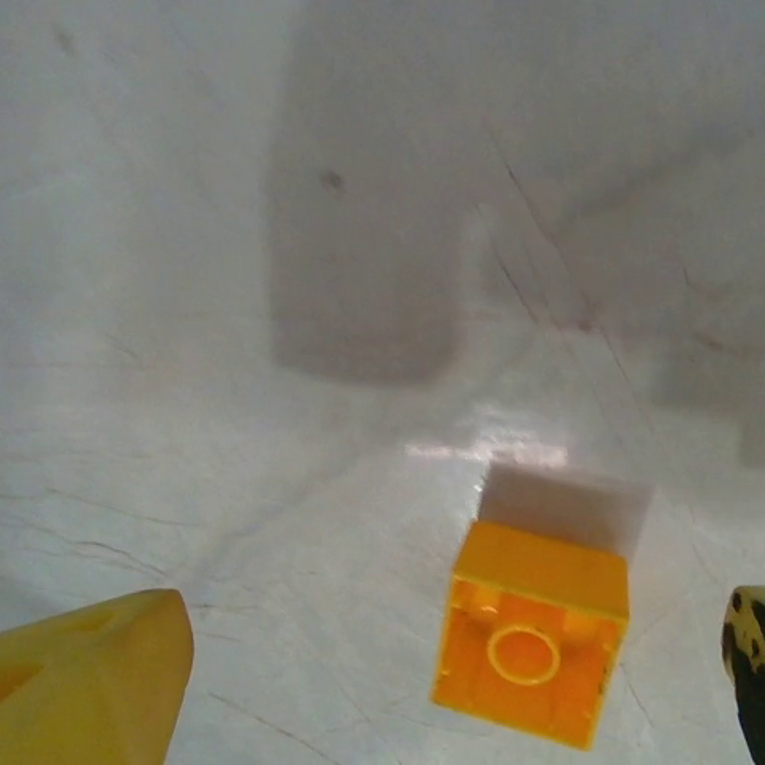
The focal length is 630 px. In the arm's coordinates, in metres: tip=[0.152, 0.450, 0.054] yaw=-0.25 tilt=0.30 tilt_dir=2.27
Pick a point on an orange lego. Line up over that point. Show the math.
Orange lego: pixel (539, 604)
Going straight down, the gripper lands at: (484, 544)
Error right in the image: about 0.010 m
Error up in the image: about -0.013 m
Image right, in the arm's axes = (cos(yaw), sin(yaw)) = (cos(-0.25), sin(-0.25)) = (0.969, -0.247)
Image up, in the arm's axes = (-sin(yaw), cos(yaw)) = (0.247, 0.969)
Move = error right * image right + error up * image up = 0.010 * (0.969, -0.247) + (-0.013) * (0.247, 0.969) = (0.006, -0.015) m
Target = tip + move = (0.152, 0.450) + (0.006, -0.015) = (0.158, 0.435) m
Distance to move = sqrt(0.006^2 + (-0.015)^2) = 0.016 m
Lined up already (within 0.02 m)? 0.016 < 0.02, so yes
